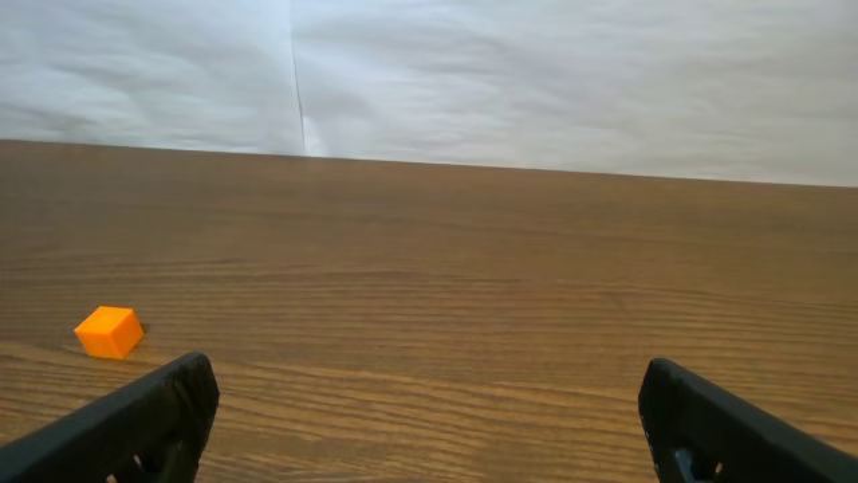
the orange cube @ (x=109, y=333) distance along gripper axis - 0.17 m
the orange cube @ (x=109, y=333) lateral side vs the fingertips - left
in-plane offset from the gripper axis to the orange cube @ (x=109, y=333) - left: 0.23 m, then down: 0.13 m
